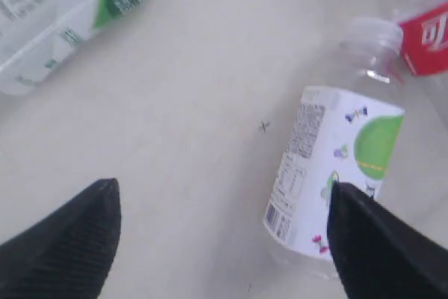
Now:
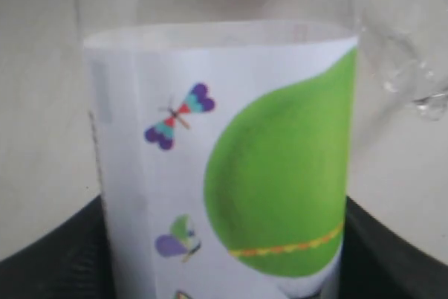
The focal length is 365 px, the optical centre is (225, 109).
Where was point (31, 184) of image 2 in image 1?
[177, 215]
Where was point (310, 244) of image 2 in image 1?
moved
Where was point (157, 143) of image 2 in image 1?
moved
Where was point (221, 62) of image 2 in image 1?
moved
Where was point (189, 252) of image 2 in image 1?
moved
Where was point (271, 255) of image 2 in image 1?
moved
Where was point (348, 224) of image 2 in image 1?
on the gripper
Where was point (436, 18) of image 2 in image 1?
out of view
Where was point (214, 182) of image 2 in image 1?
moved
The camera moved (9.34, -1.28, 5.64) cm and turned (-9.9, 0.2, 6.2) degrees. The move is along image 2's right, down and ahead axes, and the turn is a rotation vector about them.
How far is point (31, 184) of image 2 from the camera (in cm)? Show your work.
In image 1: (177, 215)
Lens distortion: small
Corrected for the turn = (177, 215) rotated by (9.9, -0.2, -6.2) degrees = (185, 154)
Disparity in x = 185 - 31 = 154 px
Pixels from centre = 185 - 225 = -40 px
Depth = (focal length × move right - pixels from centre × move ahead) / disparity = (365 × 9.34 - (-40) × 5.64) / 154 = (3409.1 - (-225.6)) / 154 = 3634.7 / 154 = 23.6 cm
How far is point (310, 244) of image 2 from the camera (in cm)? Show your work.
In image 1: it moved, so can't triangulate
Estimated depth ≈ 7.5 cm
